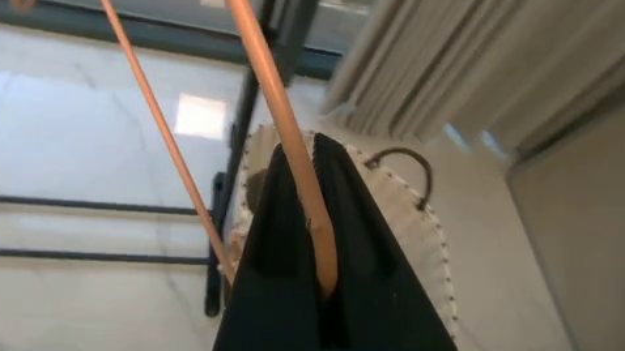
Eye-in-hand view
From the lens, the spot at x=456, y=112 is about 168 cm away.
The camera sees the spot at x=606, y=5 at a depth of 134 cm.
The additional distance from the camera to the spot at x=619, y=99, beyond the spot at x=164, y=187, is 21 cm.
